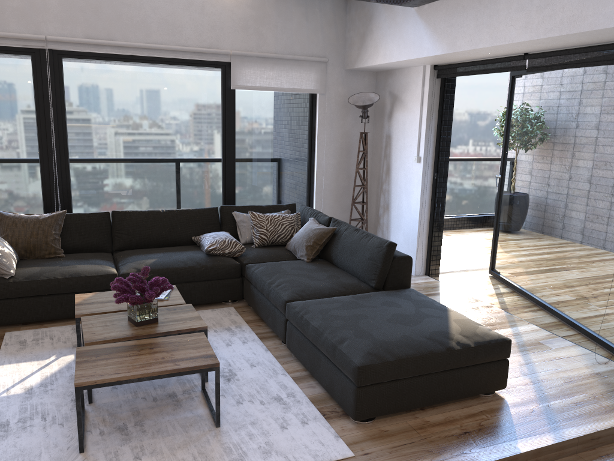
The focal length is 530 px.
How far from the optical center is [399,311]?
3280 mm

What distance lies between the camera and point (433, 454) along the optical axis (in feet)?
8.20

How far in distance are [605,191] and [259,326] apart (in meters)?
2.70

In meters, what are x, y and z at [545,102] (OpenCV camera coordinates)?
(2.07, -1.18, 4.61)

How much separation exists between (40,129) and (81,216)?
92 cm

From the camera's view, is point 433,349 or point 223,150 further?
point 223,150

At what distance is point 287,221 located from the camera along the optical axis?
490 centimetres

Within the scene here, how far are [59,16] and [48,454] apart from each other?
372 cm

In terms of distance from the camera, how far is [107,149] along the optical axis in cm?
502

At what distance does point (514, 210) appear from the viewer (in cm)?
514

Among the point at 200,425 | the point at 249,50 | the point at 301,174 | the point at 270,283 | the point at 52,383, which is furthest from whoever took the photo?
the point at 301,174

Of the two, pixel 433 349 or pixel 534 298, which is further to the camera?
pixel 534 298

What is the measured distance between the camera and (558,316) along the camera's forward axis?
4.38 m

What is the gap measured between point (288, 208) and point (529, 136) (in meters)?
2.34

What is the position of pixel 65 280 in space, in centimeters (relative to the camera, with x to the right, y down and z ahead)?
(-176, 31, 388)

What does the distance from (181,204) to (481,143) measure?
129 ft

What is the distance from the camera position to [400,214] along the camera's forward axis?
5.57m

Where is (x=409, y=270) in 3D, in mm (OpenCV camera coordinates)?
(743, 230, 3863)

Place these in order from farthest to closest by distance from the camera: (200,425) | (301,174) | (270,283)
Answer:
(301,174) → (270,283) → (200,425)

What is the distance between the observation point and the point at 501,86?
4004cm

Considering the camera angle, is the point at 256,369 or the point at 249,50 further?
the point at 249,50

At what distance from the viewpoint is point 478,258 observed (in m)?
6.34

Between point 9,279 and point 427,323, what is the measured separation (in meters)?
2.89
